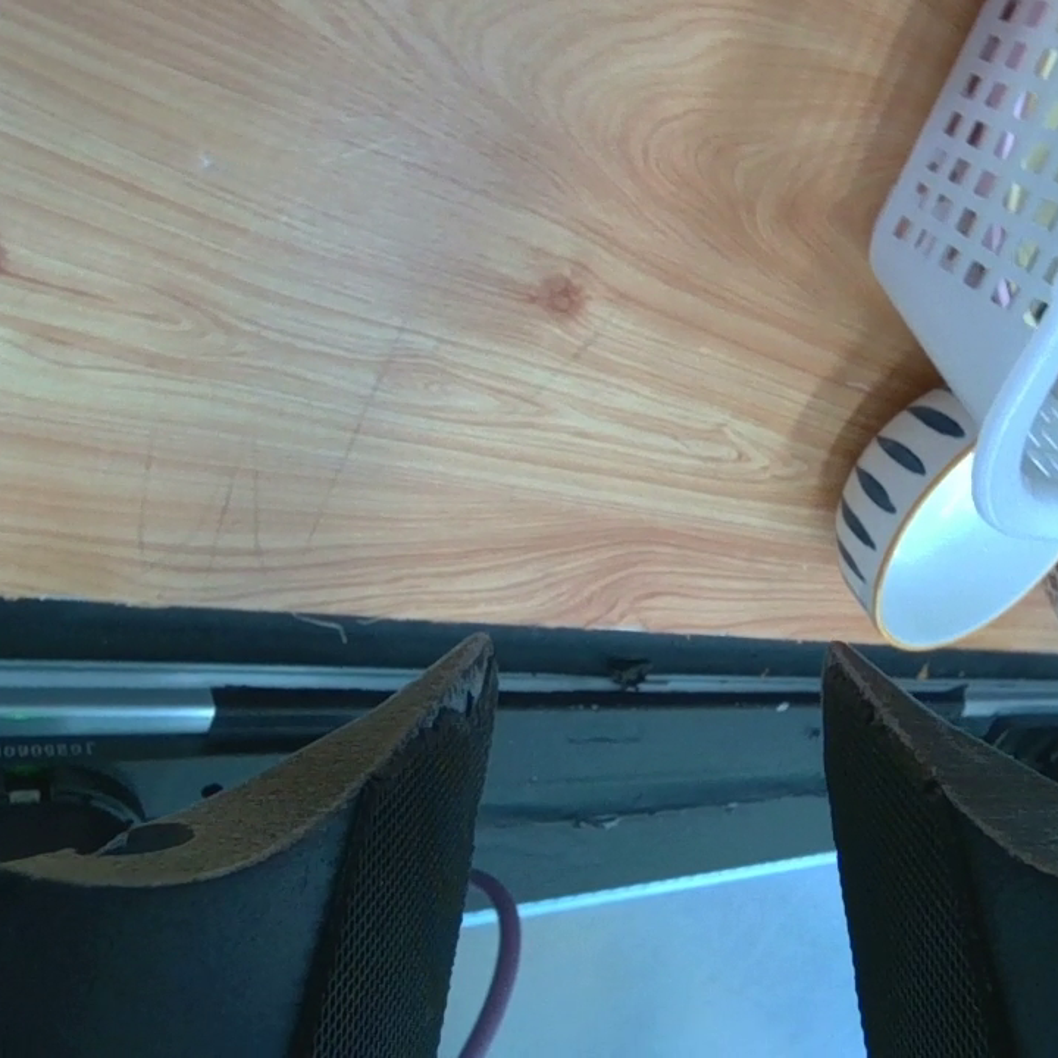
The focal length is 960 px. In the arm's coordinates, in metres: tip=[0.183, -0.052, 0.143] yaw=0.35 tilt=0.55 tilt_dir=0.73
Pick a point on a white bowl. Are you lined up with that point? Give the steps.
White bowl: at (938, 570)
Going straight down, the gripper lands at: (393, 310)
Error right in the picture: about 0.183 m
Error up in the picture: about -0.136 m
Picture right, in the arm's axes = (cos(yaw), sin(yaw)) = (cos(0.35), sin(0.35)) = (0.939, 0.343)
Picture up, in the arm's axes = (-sin(yaw), cos(yaw)) = (-0.343, 0.939)
Move = error right * picture right + error up * picture up = 0.183 * (0.939, 0.343) + (-0.136) * (-0.343, 0.939) = (0.218, -0.065) m
New position = tip + move = (0.183, -0.052) + (0.218, -0.065) = (0.401, -0.117) m
Distance to move = sqrt(0.218^2 + (-0.065)^2) = 0.227 m
Lined up (within 0.02 m)? 0.227 >= 0.02, so no
